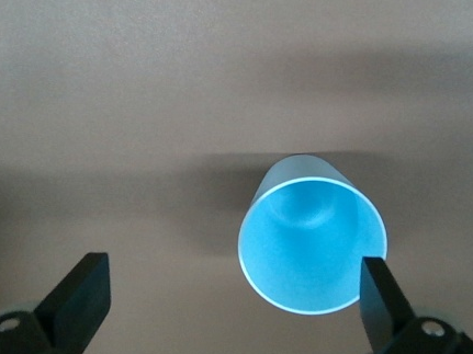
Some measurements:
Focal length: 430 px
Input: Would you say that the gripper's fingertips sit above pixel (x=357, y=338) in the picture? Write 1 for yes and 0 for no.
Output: 1
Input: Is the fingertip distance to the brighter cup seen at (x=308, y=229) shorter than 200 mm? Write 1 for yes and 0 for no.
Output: 1
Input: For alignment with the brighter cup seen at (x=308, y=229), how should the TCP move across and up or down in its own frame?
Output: 43 mm right and 28 mm down
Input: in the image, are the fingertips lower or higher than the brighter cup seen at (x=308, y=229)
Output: lower
